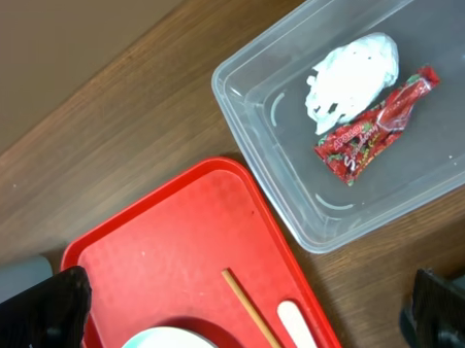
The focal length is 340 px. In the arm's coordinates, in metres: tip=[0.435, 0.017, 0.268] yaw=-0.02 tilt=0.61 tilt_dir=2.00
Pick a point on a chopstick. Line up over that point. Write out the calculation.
Chopstick: at (226, 272)
Spot straight below the gripper: (324, 222)
Error right in the image ≈ -0.112 m
Error up in the image ≈ -0.060 m
Image right, in the arm's axes = (cos(yaw), sin(yaw)) = (cos(-0.02), sin(-0.02)) = (1.000, -0.020)
Image up, in the arm's axes = (-sin(yaw), cos(yaw)) = (0.020, 1.000)
Move = error right * image right + error up * image up = -0.112 * (1.000, -0.020) + (-0.060) * (0.020, 1.000) = (-0.113, -0.058) m
Goal = tip + move = (0.435, 0.017) + (-0.113, -0.058) = (0.322, -0.041) m
Distance to move = sqrt((-0.113)^2 + (-0.058)^2) = 0.127 m
Already lined up (within 0.02 m)? 0.127 >= 0.02, so no
